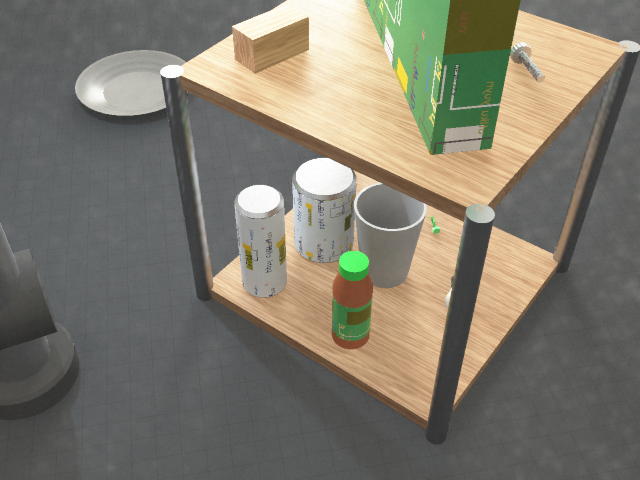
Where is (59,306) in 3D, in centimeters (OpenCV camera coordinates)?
(-30.7, 7.8, 92.1)

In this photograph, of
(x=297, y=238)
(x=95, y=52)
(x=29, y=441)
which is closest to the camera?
(x=29, y=441)

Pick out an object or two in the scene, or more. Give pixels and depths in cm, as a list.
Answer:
- block (271, 38): 70.5 cm
- cup (388, 243): 85.6 cm

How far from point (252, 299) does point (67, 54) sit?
2.158ft

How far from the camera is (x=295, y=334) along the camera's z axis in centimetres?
87.2

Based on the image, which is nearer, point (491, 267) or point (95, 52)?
point (491, 267)

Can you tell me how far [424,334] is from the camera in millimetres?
873

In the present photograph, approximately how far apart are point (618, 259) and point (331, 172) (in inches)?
15.07

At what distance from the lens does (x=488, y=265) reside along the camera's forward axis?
37.36 inches

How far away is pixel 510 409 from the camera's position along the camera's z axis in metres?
0.822

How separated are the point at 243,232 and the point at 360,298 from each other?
14.7 cm

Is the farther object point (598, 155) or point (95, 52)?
point (95, 52)

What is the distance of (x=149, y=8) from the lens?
1.430m

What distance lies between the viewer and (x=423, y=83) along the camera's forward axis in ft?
2.052

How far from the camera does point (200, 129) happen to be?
1.168 meters

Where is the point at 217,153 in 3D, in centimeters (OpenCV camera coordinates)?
(-14.8, -12.5, 112.7)

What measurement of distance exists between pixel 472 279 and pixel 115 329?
18.00 inches

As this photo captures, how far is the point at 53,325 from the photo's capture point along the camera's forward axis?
76.0cm
